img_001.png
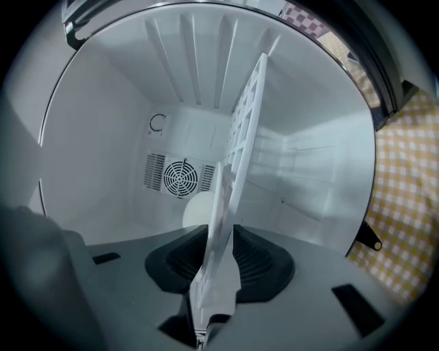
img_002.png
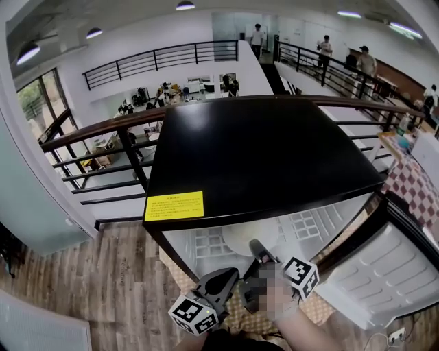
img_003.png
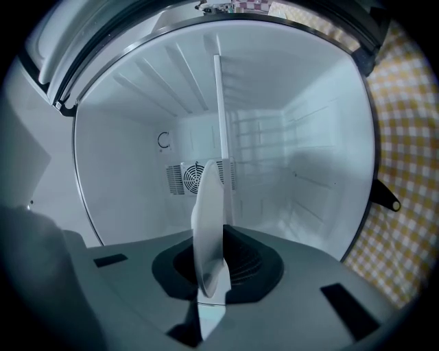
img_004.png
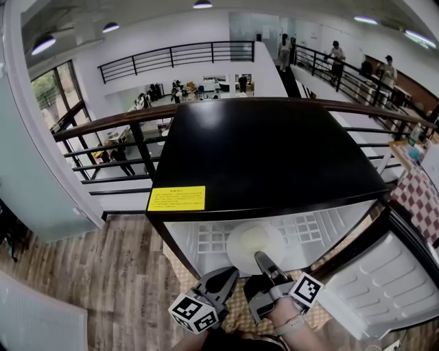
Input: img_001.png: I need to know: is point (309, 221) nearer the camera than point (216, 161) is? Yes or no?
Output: yes
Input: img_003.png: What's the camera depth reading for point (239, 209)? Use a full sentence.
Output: The z-distance from the camera to point (239, 209) is 29.3 centimeters.
